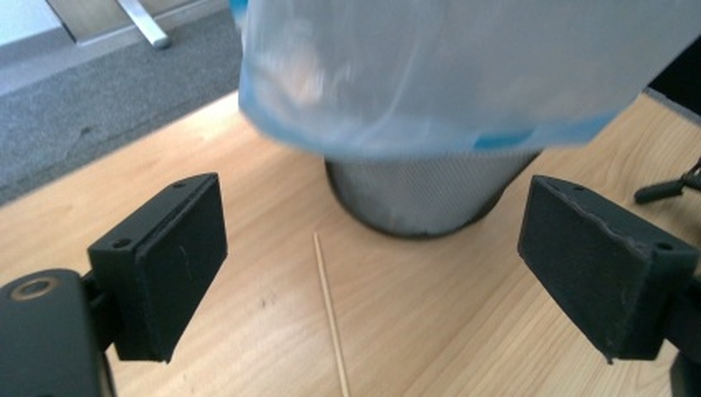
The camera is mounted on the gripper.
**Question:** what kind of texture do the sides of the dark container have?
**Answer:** it has a fine mesh texture.

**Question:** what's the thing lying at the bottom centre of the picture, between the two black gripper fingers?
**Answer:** a thin wooden stick

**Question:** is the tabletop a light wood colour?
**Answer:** yes, light wood

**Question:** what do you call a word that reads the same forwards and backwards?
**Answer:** a palindrome

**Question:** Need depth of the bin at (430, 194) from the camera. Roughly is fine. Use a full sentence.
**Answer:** The distance between the lens and the bin at (430, 194) is 11 in.

